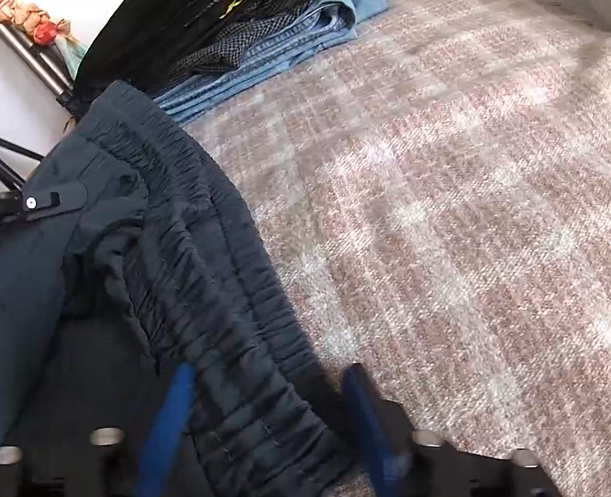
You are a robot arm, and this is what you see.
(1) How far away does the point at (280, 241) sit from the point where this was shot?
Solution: approx. 16.4 centimeters
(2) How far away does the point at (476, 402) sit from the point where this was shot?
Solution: approx. 9.6 centimeters
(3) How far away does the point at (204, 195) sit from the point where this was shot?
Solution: approx. 15.8 centimeters
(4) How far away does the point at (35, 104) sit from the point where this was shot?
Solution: approx. 43.4 centimeters
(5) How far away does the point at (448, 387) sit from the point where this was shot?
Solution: approx. 10.2 centimeters
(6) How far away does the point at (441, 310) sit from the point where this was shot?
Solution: approx. 11.7 centimeters
